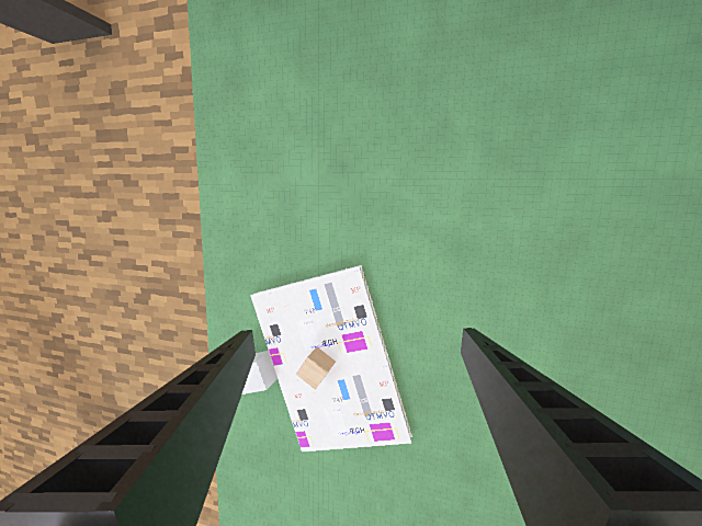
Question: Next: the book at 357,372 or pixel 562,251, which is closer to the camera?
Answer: pixel 562,251

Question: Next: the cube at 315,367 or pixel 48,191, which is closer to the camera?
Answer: cube at 315,367

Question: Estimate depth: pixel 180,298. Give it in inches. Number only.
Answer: 53.4

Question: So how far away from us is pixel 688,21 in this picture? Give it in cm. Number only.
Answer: 31.4

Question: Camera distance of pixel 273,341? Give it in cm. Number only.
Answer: 48.8

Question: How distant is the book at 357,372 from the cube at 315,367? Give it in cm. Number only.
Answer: 5.9

